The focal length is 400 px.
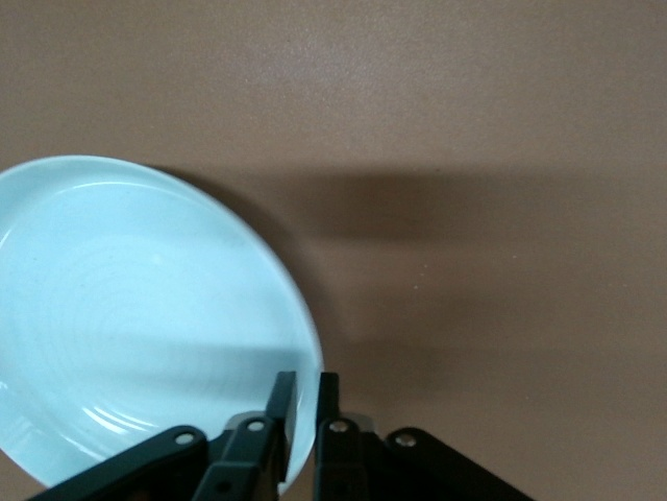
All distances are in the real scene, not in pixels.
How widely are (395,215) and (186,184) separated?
0.286 ft

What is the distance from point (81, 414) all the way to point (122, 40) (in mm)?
181

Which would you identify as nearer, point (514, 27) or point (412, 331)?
point (514, 27)

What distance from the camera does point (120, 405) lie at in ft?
0.66

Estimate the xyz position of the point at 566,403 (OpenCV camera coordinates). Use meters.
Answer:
(0.105, 0.069, 0.183)

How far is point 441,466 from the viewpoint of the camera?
100 mm

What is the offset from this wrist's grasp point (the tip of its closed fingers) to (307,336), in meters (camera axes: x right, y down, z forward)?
(-0.001, -0.023, 0.010)

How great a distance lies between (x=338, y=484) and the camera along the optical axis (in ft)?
0.29

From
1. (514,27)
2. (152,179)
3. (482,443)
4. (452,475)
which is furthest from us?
(482,443)

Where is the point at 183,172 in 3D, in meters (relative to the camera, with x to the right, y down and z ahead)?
(-0.065, -0.034, 0.172)

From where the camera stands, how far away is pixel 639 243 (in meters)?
0.16

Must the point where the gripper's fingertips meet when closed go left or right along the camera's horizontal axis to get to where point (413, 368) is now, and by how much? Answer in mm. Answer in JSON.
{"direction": "right", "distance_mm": 46}

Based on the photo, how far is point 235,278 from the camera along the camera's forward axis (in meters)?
0.17

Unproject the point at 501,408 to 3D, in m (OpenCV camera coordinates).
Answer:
(0.077, 0.073, 0.187)

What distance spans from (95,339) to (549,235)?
0.698 feet

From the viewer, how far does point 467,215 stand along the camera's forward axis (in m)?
0.17

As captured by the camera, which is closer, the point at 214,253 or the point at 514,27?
the point at 514,27

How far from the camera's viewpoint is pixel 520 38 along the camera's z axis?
0.15 meters

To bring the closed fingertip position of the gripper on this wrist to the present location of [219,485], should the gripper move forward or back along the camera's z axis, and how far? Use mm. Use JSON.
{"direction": "back", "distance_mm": 76}

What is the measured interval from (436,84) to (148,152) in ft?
0.40

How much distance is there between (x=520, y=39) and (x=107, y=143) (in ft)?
0.56

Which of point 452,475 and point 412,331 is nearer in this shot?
point 452,475

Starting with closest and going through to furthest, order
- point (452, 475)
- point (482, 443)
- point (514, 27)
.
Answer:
point (452, 475) → point (514, 27) → point (482, 443)

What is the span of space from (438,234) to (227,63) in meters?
0.11

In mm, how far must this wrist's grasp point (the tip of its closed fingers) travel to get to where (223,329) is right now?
51

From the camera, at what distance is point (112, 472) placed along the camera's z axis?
9.8cm

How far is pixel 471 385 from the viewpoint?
0.18m
